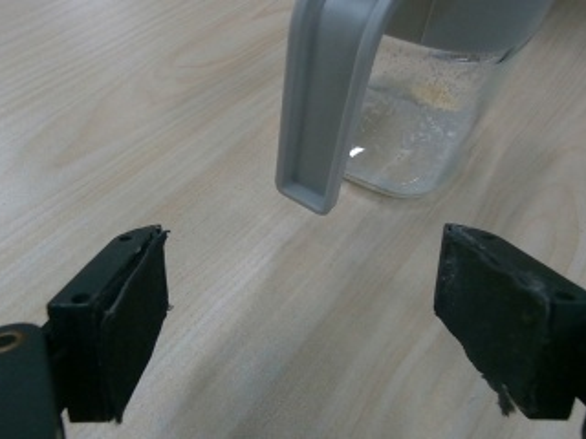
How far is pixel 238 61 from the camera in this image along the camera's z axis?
0.748 ft

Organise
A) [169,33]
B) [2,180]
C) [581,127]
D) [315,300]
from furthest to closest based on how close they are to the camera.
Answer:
1. [169,33]
2. [581,127]
3. [2,180]
4. [315,300]

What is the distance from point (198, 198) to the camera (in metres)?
0.166

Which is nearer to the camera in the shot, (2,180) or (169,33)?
(2,180)

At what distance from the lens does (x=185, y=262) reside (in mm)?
148

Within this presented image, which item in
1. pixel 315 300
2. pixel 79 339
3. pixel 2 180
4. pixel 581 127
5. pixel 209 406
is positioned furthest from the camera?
pixel 581 127

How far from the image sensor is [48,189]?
0.539ft

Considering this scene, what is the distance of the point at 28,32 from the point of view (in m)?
0.236

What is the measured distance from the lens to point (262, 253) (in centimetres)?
15.3

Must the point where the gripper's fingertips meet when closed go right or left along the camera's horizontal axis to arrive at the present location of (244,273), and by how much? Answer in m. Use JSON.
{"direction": "left", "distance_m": 0.021}

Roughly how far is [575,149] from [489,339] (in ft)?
0.538

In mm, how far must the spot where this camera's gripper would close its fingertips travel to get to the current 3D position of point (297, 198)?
28

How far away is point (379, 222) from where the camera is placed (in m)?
0.165

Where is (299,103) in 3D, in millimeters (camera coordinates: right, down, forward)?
(2, -34, 116)

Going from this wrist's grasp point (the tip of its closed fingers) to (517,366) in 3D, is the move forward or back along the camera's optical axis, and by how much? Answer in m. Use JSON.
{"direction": "back", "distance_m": 0.041}

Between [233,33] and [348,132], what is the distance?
0.560ft

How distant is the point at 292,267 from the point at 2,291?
104 millimetres

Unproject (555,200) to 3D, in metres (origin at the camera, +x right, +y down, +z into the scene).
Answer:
(0.114, -0.008, 0.178)

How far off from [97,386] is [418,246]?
4.97 inches

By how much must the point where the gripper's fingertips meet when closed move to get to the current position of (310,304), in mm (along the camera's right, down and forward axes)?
(3, 23, 28)

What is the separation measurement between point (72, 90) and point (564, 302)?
0.227 m

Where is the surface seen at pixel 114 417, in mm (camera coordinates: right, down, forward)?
(-31, 35, 68)

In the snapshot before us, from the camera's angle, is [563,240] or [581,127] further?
[581,127]

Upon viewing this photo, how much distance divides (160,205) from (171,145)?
36 millimetres

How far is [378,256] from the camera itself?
0.155m

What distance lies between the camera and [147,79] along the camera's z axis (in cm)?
21.3

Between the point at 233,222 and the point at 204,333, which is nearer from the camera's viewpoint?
the point at 204,333
